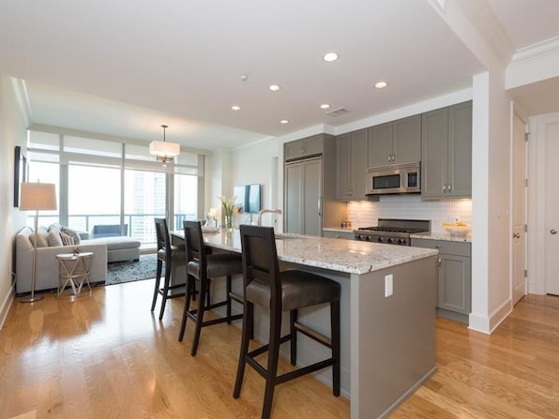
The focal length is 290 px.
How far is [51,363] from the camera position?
2.17 m

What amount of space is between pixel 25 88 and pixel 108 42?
304cm

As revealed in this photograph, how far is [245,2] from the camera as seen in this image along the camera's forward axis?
1.88 metres

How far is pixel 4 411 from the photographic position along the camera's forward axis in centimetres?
163

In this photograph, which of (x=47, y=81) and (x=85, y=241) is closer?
(x=47, y=81)

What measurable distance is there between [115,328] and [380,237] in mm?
3142

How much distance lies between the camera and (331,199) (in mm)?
4620

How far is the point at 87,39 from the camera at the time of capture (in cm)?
226

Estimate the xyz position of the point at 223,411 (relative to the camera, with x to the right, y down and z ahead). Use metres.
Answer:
(-0.33, 1.19, 1.67)

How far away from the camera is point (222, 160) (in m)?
8.01

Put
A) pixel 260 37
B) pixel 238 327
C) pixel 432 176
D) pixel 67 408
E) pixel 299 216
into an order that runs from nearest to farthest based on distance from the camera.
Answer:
pixel 67 408 → pixel 260 37 → pixel 238 327 → pixel 432 176 → pixel 299 216

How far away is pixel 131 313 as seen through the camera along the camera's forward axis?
10.6ft

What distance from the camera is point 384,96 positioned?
3397 mm

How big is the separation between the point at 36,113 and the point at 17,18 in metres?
4.23

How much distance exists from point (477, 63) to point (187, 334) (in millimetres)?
3654

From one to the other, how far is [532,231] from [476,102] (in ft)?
7.96

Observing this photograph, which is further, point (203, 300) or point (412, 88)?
point (412, 88)

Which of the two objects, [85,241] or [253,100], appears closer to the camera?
[253,100]

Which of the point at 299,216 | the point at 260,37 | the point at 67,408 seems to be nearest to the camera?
the point at 67,408

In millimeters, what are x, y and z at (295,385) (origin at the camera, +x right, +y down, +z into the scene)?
(110, 1193, 1925)

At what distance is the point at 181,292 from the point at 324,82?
3.09 meters

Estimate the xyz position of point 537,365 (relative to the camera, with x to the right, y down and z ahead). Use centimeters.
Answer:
(196, 119, 218)

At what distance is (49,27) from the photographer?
212 centimetres
